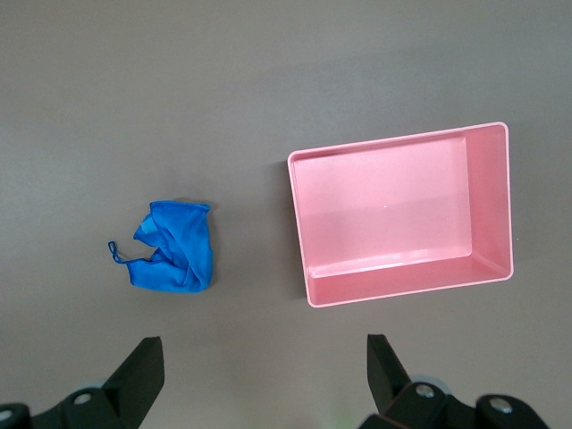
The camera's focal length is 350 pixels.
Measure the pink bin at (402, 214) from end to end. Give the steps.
Actual size ≈ 33.4 cm
Endpoints: (298, 230), (509, 200)
Size in pixels = √((509 - 298)² + (230 - 200)²) = 213 px
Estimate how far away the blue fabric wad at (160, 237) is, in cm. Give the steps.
Actual size ≈ 16.1 cm
Endpoints: (160, 201), (160, 290)
Size in pixels = 290 - 201 = 89 px
Distance from the camera = focal length · actual size / size in pixels = 350 · 16.1 / 89 = 63.3 cm
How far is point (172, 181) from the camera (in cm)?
60.5
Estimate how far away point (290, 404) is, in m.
0.68
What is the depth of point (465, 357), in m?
0.67
